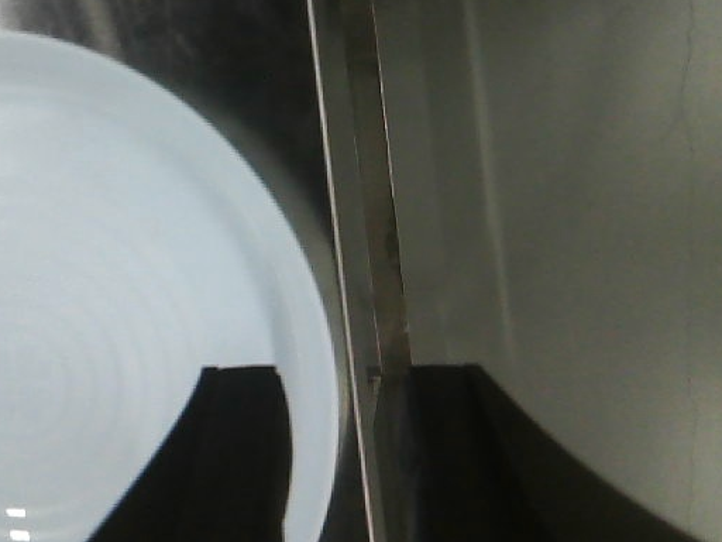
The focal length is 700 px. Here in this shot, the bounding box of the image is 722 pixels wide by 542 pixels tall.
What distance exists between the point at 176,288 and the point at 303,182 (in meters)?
0.047

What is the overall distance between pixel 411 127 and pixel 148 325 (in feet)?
2.597

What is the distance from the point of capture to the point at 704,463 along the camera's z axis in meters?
0.989

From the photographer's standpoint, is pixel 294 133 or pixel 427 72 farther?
pixel 427 72

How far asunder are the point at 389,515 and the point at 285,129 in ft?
0.366

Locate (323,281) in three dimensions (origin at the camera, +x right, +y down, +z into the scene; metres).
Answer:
(-0.010, 0.003, 0.187)

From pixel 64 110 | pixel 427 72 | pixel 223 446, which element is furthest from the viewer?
pixel 427 72

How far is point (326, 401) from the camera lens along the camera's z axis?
0.178 meters

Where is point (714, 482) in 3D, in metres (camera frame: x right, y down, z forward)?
(0.473, 0.282, 0.992)

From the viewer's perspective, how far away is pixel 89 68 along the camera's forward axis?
0.568 ft

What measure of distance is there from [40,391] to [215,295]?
59mm

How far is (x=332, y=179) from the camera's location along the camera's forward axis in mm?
188

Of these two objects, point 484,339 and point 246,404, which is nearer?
point 246,404

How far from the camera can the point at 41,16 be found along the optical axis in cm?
18.6

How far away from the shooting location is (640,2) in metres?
0.898

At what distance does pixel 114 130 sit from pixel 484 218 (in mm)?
817

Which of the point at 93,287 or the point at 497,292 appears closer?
the point at 93,287

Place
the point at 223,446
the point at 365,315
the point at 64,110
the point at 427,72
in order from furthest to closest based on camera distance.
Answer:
the point at 427,72 → the point at 365,315 → the point at 64,110 → the point at 223,446

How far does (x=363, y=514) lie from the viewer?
203 mm

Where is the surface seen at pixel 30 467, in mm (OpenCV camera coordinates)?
(-96, 57, 206)

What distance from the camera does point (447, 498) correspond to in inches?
3.25

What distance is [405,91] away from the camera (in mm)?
941
